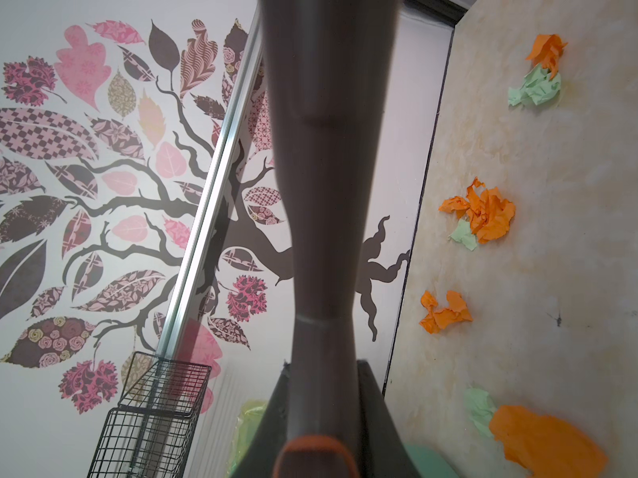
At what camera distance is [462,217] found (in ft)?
1.386

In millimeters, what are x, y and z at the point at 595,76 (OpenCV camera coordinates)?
(294, -161, 272)

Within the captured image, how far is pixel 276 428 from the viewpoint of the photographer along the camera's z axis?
6.6 cm

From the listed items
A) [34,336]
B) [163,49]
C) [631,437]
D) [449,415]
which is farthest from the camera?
[163,49]

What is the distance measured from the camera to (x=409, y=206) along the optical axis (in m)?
0.606

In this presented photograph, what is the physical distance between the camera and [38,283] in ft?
1.527

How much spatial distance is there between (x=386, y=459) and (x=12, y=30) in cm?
78.9

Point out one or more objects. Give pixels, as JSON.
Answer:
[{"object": "brush", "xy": [323, 207]}]

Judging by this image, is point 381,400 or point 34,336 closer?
point 381,400

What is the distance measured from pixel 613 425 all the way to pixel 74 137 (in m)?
0.787

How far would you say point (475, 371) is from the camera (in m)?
0.341

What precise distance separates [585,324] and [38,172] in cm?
78.5

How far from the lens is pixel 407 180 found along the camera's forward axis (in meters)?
0.612

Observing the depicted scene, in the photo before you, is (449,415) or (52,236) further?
(52,236)

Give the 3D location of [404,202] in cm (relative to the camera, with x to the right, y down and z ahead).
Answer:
(19.6, -8.0, 60.7)

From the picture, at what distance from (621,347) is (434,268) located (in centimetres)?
26.1

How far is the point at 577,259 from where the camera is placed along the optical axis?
10.05 inches

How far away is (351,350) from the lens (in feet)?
0.217
